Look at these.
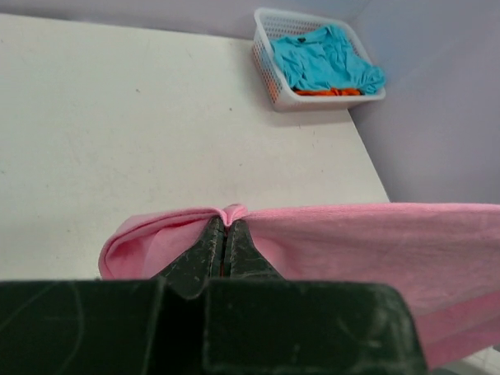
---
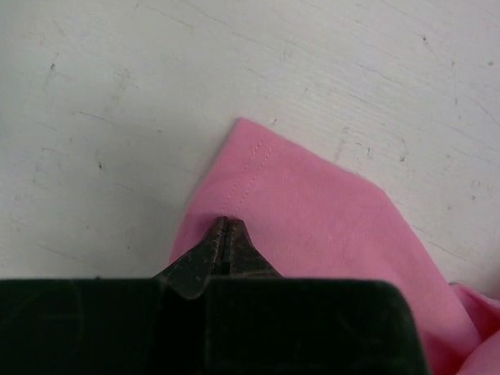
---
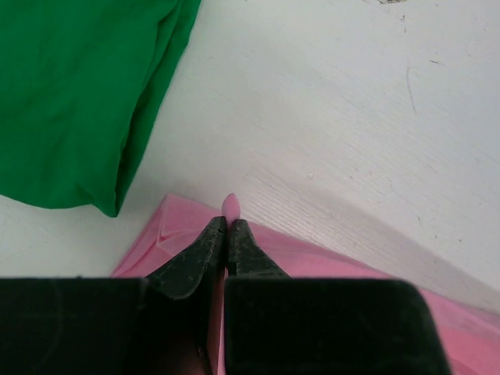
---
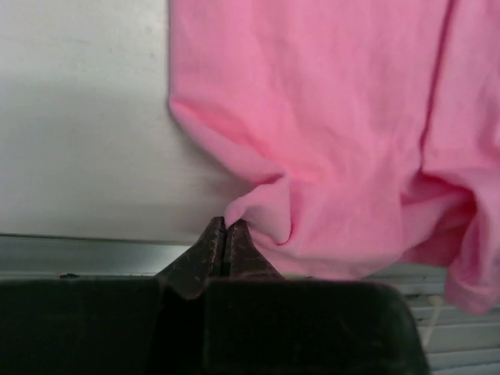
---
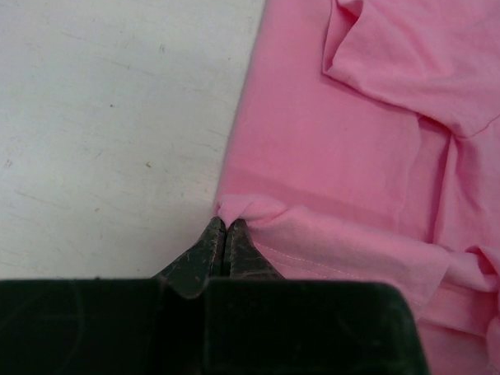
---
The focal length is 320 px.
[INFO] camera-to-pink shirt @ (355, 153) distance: 8.6 inches
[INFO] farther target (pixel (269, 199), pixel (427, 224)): pixel (427, 224)
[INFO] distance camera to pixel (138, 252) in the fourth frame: 6.9 inches
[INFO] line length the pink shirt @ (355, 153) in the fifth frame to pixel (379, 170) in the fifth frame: 0.8 inches
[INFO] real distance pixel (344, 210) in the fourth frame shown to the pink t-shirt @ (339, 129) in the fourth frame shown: 1.8 inches
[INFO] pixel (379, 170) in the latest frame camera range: 8.6 inches
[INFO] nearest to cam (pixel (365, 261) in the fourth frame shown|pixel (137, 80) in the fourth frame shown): pixel (137, 80) in the fourth frame shown
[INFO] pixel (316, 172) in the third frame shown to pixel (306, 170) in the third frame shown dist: 0.3 inches
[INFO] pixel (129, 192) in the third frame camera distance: 9.4 inches
